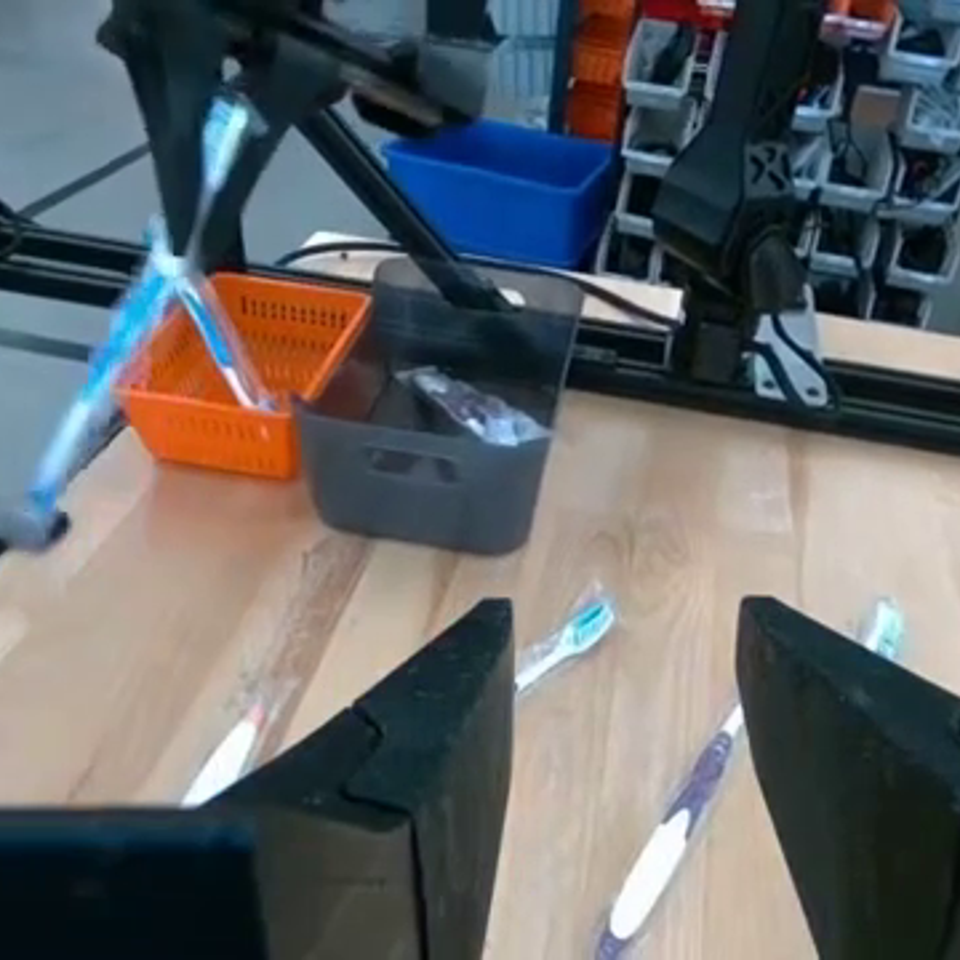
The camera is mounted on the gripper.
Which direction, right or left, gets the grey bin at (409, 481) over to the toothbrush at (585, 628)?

right

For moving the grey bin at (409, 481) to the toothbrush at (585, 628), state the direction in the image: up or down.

down

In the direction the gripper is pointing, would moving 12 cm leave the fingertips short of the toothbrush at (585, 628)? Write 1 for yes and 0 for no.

1

